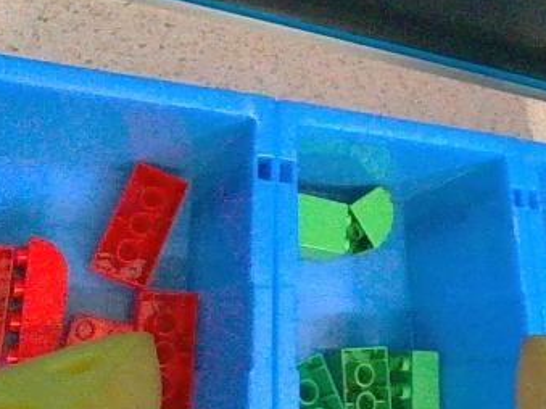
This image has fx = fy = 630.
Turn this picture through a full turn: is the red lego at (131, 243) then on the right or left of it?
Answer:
Left
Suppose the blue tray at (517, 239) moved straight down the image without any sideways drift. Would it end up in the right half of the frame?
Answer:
Yes
